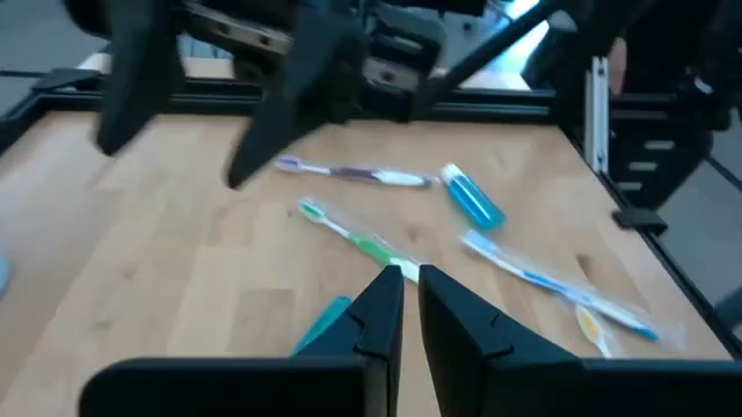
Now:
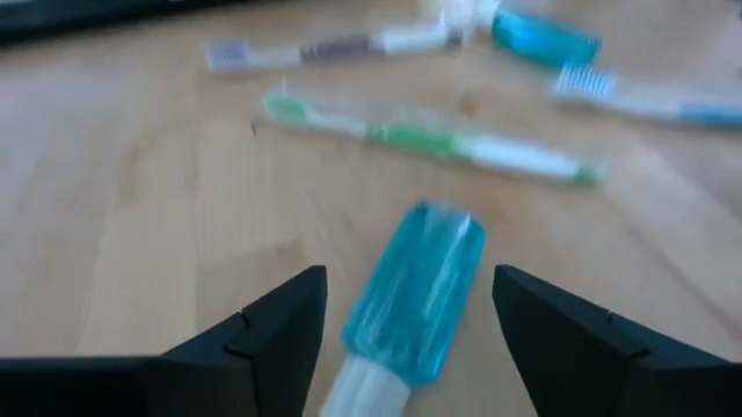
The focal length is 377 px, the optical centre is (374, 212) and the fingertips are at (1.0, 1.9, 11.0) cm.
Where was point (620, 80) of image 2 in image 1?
[501, 247]
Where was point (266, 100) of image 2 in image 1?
[300, 202]
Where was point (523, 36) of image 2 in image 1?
[462, 199]
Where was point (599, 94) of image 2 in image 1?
[486, 250]
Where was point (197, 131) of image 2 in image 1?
[257, 208]
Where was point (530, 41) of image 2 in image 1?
[464, 204]
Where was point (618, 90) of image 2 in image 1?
[496, 252]
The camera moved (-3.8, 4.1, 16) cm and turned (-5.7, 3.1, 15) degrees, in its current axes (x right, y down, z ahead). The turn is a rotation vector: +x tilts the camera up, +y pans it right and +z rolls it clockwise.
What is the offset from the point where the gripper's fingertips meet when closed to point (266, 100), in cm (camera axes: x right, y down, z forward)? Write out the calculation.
In image 1: (300, 202)
Lens distortion: small
With the camera's turn undone = (300, 202) rotated by (5.7, -3.1, -15) degrees = (273, 187)
Parallax in y = 187 - 100 = 87 px
Pixels from centre = 187 - 212 = -25 px
Depth = (focal length * move down - pixels from centre * move ahead) / parallax = (377 * 4.1 - (-25) * 16) / 87 = (1545.7 - (-400)) / 87 = 1945.7 / 87 = 22.4 cm
Right of the camera = (x - centre x) * depth / focal length = (266 - 374) * 22.4 / 377 = -6.4 cm
Down from the camera = (y - centre y) * depth / focal length = (100 - 212) * 22.4 / 377 = -6.7 cm
Offset = (right, down, depth) - fingertips = (-6.4, -6.7, 22.4) - (1.0, 1.9, 11.0) = (-7.4, -8.6, 11.4) cm
Would closing now pinch that exact spot? no
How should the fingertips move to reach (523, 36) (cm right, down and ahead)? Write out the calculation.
In image 1: (462, 199)
Lens distortion: small
With the camera's turn undone = (462, 199) rotated by (5.7, -3.1, -15) degrees = (431, 142)
Parallax in y = 142 - 36 = 106 px
Pixels from centre = 142 - 212 = -70 px
Depth = (focal length * move down - pixels from centre * move ahead) / parallax = (377 * 4.1 - (-70) * 16) / 106 = (1545.7 - (-1120)) / 106 = 2665.7 / 106 = 25.1 cm
Right of the camera ≈ 10.1 cm
Down from the camera ≈ -11.9 cm
Offset = (right, down, depth) - fingertips = (10.1, -11.9, 25.1) - (1.0, 1.9, 11.0) = (9.1, -13.8, 14.1) cm
Would closing now pinch that exact spot? no
